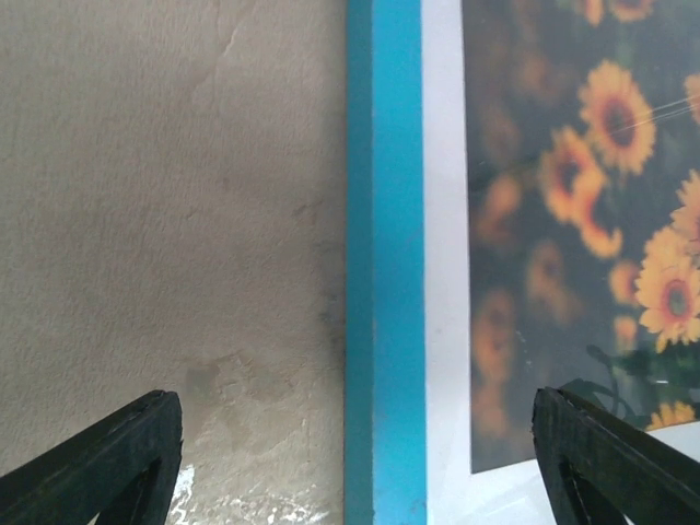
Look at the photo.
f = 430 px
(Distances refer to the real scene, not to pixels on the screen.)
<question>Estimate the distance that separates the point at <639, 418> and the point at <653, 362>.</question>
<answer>around 0.028m</answer>
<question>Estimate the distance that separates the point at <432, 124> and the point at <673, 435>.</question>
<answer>around 0.195m</answer>
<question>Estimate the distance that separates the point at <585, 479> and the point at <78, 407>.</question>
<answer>around 0.120m</answer>
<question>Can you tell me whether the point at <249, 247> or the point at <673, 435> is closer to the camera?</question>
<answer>the point at <249, 247></answer>
